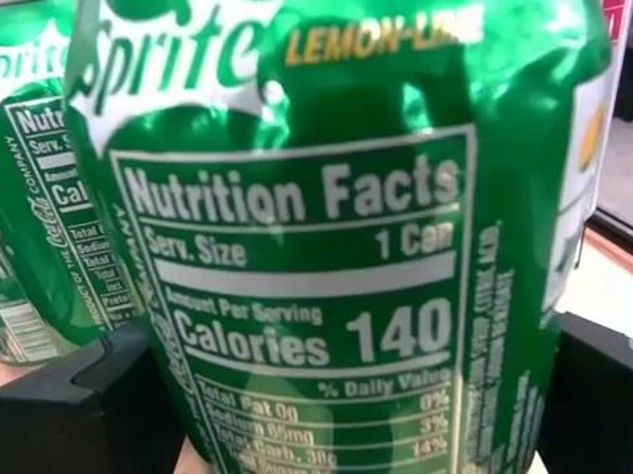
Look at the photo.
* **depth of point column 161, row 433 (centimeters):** 7.9
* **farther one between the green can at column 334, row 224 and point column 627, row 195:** point column 627, row 195
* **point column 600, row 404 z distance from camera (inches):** 2.7
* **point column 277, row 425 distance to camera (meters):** 0.061
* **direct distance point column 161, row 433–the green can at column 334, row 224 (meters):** 0.057
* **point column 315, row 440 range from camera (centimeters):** 6.1
